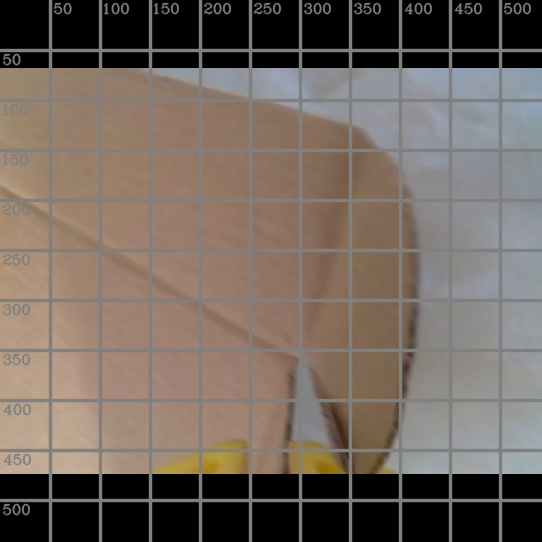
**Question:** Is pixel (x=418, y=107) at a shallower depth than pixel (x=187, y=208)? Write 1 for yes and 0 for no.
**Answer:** 0

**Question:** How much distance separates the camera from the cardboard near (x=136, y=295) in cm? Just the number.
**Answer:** 14.9

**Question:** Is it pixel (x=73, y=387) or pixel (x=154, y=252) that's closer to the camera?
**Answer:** pixel (x=154, y=252)

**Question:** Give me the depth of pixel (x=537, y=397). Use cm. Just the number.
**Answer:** 14.7

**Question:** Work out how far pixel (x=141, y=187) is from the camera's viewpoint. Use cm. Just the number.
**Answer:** 14.1

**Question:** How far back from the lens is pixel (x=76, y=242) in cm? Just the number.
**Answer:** 15.9

